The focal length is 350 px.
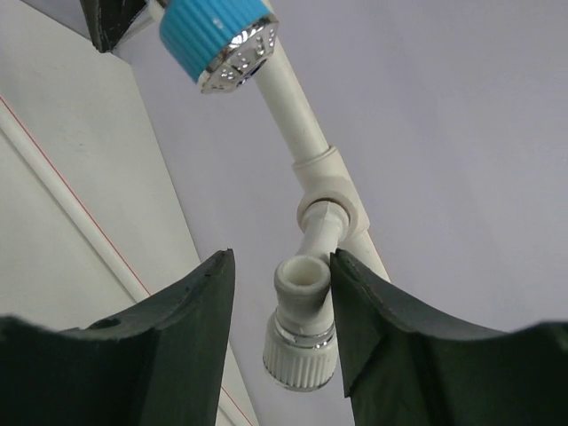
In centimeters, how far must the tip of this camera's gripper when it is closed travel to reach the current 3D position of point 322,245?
2.6

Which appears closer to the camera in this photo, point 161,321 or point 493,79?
point 161,321

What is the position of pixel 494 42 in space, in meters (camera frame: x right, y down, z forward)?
(0.365, -0.305, 0.596)

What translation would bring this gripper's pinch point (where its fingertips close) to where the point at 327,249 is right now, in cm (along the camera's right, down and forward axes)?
(2.2, -0.2, 1.4)

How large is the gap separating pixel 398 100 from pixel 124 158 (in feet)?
1.745

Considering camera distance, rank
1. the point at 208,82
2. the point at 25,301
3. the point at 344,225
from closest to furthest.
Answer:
the point at 208,82 → the point at 344,225 → the point at 25,301

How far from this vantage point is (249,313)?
0.742m

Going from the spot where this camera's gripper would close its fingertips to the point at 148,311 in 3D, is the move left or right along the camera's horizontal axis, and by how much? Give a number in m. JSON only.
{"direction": "left", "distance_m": 0.031}

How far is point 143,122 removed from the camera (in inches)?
30.47

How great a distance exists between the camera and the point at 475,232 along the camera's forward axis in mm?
608

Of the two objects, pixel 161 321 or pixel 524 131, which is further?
pixel 524 131

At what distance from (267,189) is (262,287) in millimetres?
208

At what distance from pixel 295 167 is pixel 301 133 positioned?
2.3 cm

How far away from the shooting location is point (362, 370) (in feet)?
0.300

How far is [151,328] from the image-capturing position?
67 millimetres

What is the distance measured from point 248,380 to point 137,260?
364 mm

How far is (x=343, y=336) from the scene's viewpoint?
12.0 centimetres

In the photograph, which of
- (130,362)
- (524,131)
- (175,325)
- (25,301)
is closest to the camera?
(130,362)

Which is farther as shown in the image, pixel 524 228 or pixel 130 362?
pixel 524 228

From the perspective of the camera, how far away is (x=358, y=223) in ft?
0.780

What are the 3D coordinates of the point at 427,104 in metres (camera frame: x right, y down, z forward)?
(0.260, -0.207, 0.629)

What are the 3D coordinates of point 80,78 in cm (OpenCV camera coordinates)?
(-37.8, -25.7, 63.3)

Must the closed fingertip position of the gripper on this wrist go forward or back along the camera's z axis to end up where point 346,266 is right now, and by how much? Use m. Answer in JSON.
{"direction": "back", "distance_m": 0.030}

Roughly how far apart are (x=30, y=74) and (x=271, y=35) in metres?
0.586

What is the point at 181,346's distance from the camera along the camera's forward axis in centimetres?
7.3

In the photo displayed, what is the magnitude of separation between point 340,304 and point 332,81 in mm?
636

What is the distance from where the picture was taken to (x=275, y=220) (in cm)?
72.1
